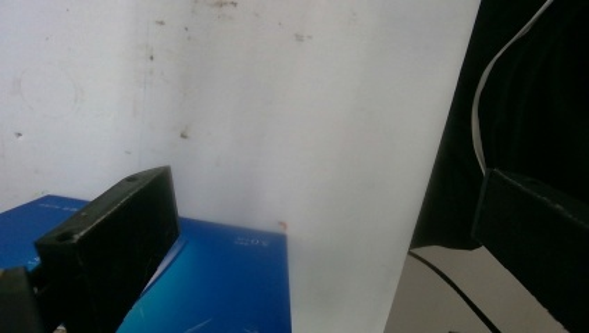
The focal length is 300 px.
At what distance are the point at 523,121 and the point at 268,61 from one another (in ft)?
1.04

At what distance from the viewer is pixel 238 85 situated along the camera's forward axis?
11.24 inches

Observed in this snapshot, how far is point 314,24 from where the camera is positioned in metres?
0.28

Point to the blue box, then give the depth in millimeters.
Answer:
(222,278), 233 millimeters

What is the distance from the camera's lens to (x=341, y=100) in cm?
29.5

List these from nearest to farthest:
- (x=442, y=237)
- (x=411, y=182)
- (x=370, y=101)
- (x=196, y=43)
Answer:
(x=196, y=43)
(x=370, y=101)
(x=411, y=182)
(x=442, y=237)

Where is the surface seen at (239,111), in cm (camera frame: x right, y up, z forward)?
(-5.3, 5.3, 29.1)

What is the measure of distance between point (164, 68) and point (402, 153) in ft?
0.81

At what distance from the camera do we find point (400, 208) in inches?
12.84

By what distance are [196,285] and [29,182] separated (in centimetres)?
21.7

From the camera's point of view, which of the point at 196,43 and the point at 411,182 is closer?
the point at 196,43

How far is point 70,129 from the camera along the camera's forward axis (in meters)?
0.29

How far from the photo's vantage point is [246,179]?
1.011 ft

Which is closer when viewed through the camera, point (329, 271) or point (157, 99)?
point (157, 99)

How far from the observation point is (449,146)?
16.49 inches

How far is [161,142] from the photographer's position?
294 mm

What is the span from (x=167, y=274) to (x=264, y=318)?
79 mm

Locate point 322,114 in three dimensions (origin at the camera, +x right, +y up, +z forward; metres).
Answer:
(0.028, 0.052, 0.297)
